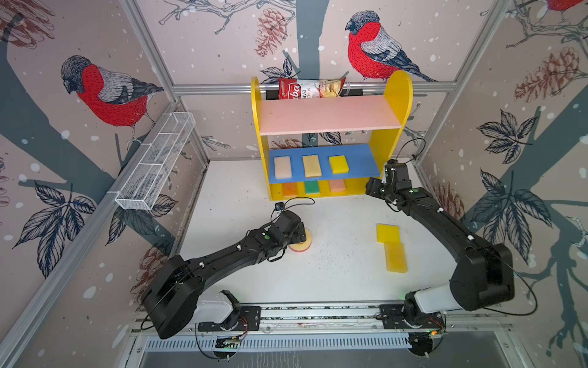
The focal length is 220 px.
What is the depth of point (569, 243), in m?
0.561
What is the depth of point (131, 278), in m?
0.739
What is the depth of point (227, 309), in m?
0.618
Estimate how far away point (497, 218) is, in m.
0.768
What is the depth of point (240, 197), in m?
1.080
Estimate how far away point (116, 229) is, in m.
0.686
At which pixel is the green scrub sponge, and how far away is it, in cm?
(311, 187), 107.8 cm
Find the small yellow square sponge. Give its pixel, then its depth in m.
(339, 164), 0.985 m
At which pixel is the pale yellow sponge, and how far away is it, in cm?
(312, 168), 98.0 cm
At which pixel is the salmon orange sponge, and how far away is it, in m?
(336, 185), 1.067 m
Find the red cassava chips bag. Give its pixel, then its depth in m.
(288, 88), 0.879 m
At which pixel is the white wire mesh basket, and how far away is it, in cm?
(145, 185), 72.5 cm
